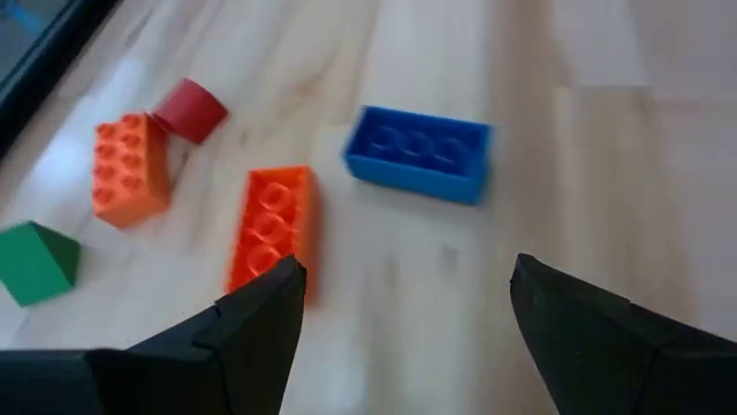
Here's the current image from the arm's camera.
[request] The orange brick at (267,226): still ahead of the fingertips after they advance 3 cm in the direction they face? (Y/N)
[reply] Y
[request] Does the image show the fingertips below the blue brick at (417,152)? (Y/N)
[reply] Y
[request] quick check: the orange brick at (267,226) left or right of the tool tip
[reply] left
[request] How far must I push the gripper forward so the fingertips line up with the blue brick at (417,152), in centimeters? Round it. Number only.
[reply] 8
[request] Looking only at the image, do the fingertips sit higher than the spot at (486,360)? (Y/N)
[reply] Y
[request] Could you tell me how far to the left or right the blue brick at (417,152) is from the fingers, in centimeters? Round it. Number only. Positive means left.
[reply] -1
